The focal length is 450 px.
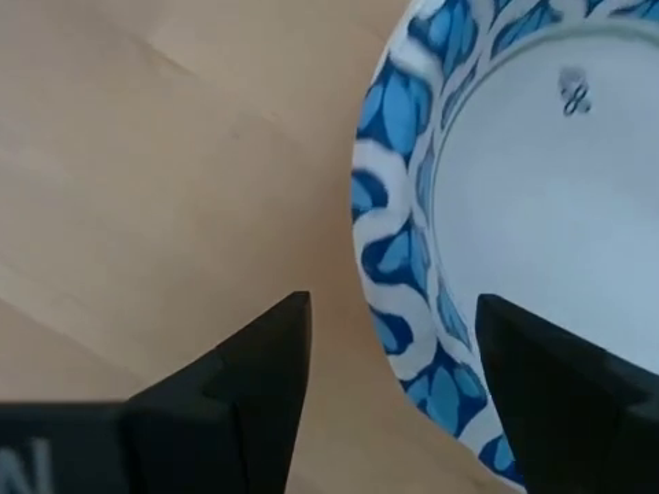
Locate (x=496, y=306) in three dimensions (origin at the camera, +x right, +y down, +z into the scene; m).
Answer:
(0.036, 0.013, 0.095)

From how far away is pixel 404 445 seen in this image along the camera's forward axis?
148 millimetres

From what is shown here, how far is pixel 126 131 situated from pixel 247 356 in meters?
0.100

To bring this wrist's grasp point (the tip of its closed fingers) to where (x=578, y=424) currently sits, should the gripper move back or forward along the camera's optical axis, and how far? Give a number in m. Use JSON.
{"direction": "back", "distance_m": 0.044}

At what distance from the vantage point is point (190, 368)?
0.227 feet

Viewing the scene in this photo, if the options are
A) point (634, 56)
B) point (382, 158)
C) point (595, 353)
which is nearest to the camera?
point (595, 353)

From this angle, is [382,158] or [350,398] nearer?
[382,158]

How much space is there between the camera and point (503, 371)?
8.8 cm

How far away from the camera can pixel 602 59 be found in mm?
135

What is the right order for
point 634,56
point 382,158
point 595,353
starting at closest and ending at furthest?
point 595,353 < point 382,158 < point 634,56

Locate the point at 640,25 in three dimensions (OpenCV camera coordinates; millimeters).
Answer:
(96, -69, 132)

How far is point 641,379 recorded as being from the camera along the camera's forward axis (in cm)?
6.4

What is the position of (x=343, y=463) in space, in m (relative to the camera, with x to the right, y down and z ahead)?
(0.005, 0.071, 0.146)

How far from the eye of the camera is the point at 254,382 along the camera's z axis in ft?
0.220

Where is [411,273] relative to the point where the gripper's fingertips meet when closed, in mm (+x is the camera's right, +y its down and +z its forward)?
(3, -13, -9)

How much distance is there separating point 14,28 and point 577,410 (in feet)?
0.581

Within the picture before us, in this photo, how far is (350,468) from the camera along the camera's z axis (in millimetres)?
146

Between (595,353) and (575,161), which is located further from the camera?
(575,161)

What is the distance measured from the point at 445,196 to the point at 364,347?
56mm

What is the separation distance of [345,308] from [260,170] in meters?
0.052

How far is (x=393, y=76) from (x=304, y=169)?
55 millimetres

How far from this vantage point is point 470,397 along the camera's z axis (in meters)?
0.103

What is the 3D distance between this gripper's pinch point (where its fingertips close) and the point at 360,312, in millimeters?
38

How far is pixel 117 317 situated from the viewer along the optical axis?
0.461 feet

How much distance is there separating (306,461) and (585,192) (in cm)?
12.6

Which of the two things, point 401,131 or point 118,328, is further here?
point 118,328

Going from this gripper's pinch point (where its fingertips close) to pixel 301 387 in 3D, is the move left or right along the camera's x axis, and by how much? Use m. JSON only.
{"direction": "left", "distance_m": 0.022}
